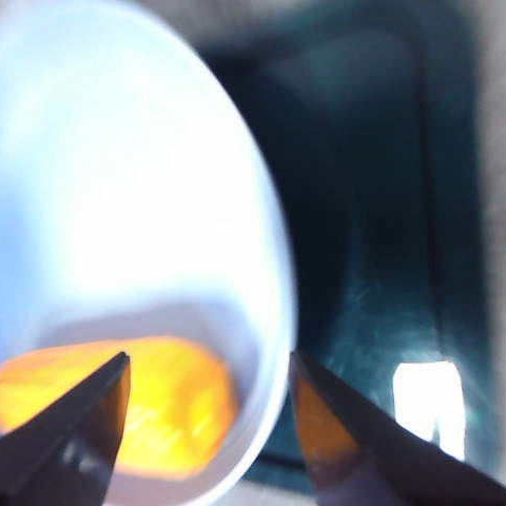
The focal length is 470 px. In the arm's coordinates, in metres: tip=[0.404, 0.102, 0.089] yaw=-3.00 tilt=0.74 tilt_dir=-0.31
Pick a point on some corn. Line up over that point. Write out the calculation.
Corn: pixel (169, 407)
Where the gripper would land: (309, 330)
Offset right in the image ≈ -0.029 m
Offset up in the image ≈ -0.023 m
Image right, in the arm's axes = (cos(yaw), sin(yaw)) = (cos(-3.00), sin(-3.00)) = (-0.990, -0.141)
Image up, in the arm's axes = (-sin(yaw), cos(yaw)) = (0.141, -0.990)
Move = offset right × image right + offset up × image up = -0.029 × (-0.990, -0.141) + (-0.023) × (0.141, -0.990) = (0.025, 0.027) m
Target = tip + move = (0.404, 0.102) + (0.025, 0.027) = (0.429, 0.129) m
Length of the move = √(0.025² + 0.027²) = 0.037 m
Lined up already (within 0.02 m)? 0.037 ≥ 0.02, so no
